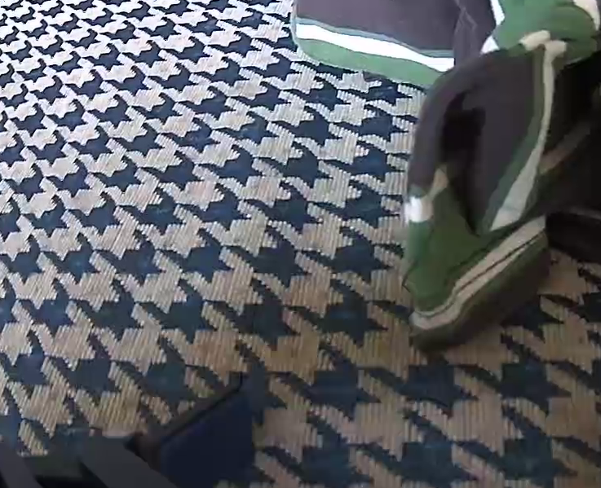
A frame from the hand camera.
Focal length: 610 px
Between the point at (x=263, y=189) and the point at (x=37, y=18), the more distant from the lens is the point at (x=37, y=18).
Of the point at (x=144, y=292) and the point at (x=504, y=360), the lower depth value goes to the point at (x=504, y=360).
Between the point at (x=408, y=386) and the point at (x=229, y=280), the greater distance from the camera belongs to the point at (x=229, y=280).
